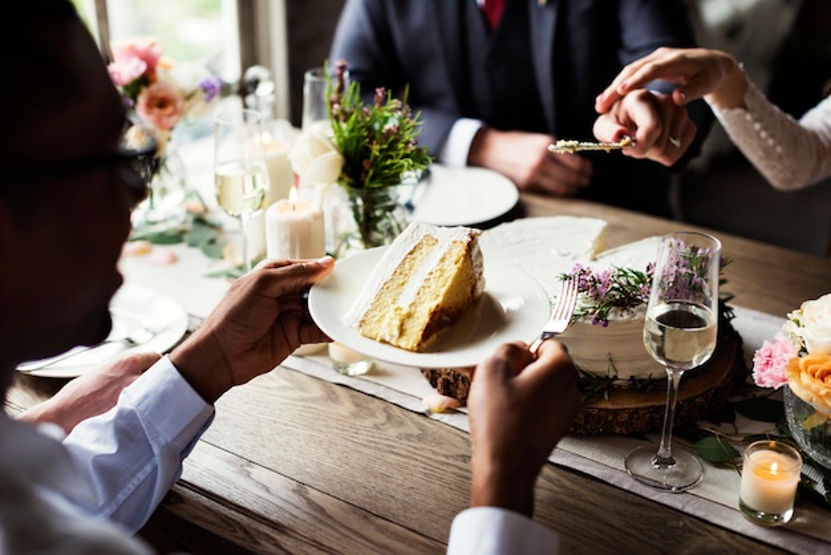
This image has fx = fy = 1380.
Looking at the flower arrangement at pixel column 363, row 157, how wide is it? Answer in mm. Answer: 149 millimeters
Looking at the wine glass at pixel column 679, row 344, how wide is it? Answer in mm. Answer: 59 millimeters
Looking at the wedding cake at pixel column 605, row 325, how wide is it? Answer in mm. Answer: 257 millimeters
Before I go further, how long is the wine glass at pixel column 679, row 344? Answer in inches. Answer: 9 inches
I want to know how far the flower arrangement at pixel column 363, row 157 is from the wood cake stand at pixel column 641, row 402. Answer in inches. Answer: 18 inches
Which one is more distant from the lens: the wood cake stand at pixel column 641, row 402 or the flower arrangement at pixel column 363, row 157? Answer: The flower arrangement
